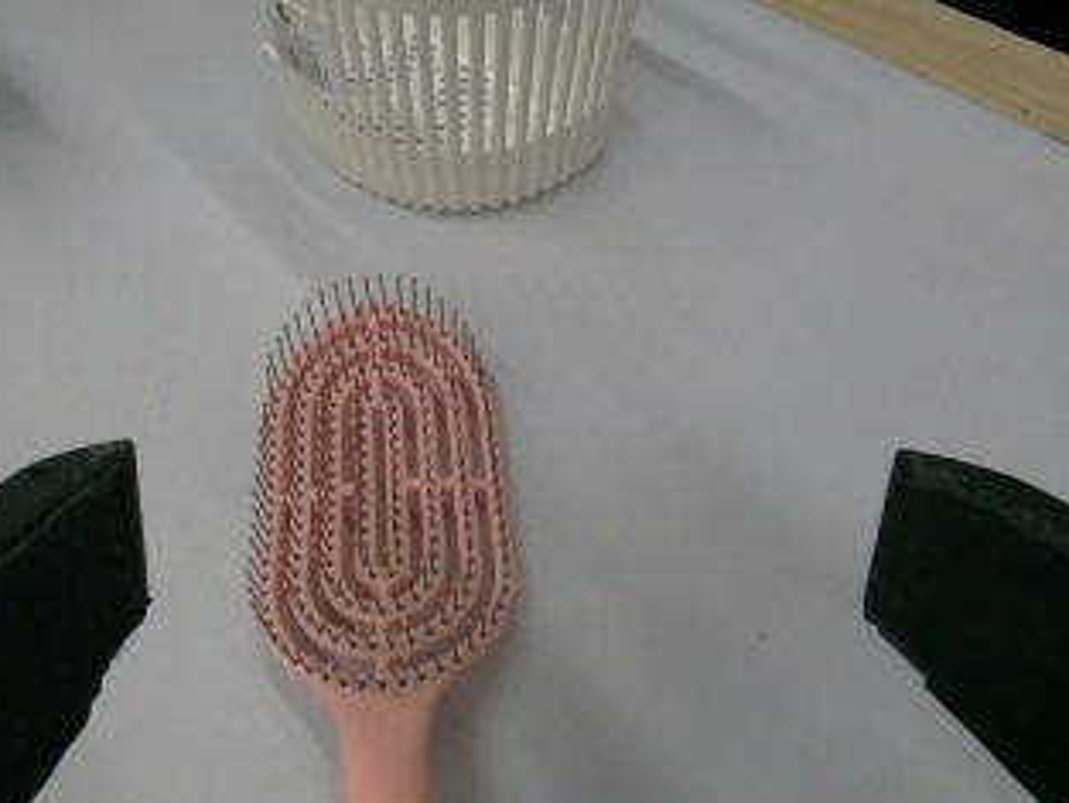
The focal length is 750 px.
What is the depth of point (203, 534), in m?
0.224
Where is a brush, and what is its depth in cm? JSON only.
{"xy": [384, 497], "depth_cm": 21.4}
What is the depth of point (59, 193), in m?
0.314
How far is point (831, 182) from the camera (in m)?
0.287
